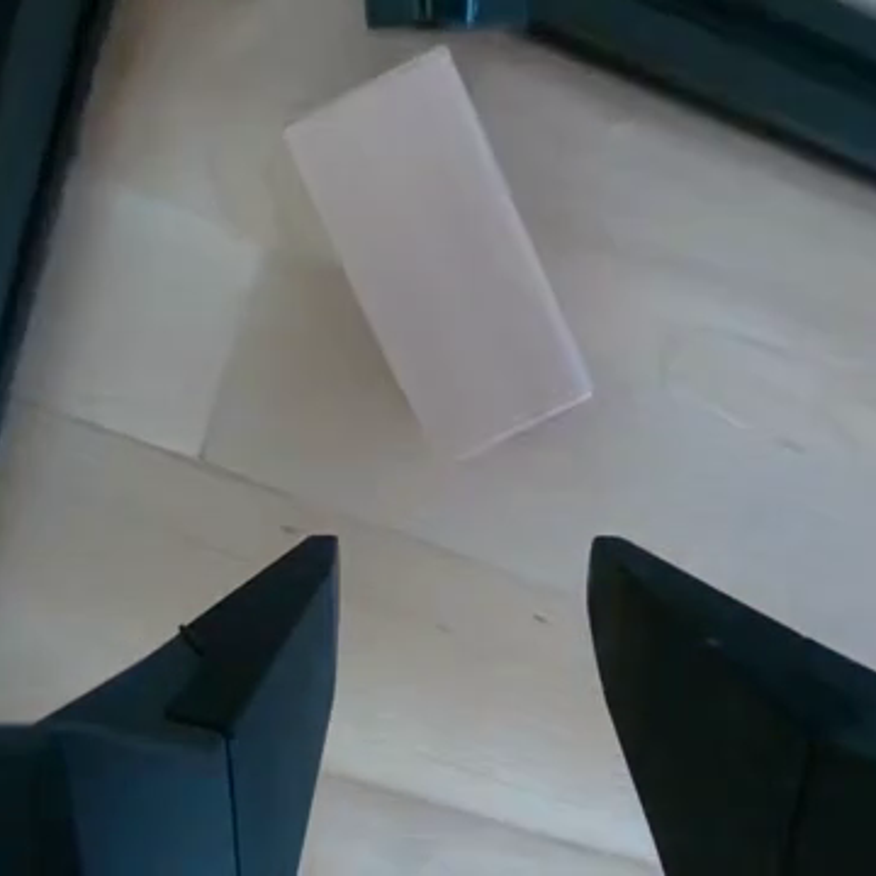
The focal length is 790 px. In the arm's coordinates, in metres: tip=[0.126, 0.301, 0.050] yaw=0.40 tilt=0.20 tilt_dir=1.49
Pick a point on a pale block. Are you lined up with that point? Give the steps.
Pale block: pixel (390, 149)
Going straight down, the gripper lands at: (405, 486)
Offset right in the picture ≈ -0.005 m
Offset up in the picture ≈ 0.064 m
Picture right, in the arm's axes = (cos(yaw), sin(yaw)) = (cos(0.40), sin(0.40)) = (0.921, 0.389)
Picture up, in the arm's axes = (-sin(yaw), cos(yaw)) = (-0.389, 0.921)
Move = offset right · picture right + offset up · picture up = -0.005 · (0.921, 0.389) + 0.064 · (-0.389, 0.921) = (-0.030, 0.057) m
Target = tip + move = (0.126, 0.301) + (-0.030, 0.057) = (0.096, 0.358) m
Length of the move = √((-0.030)² + 0.057²) = 0.064 m
Lined up (within 0.02 m)? 0.064 ≥ 0.02, so no
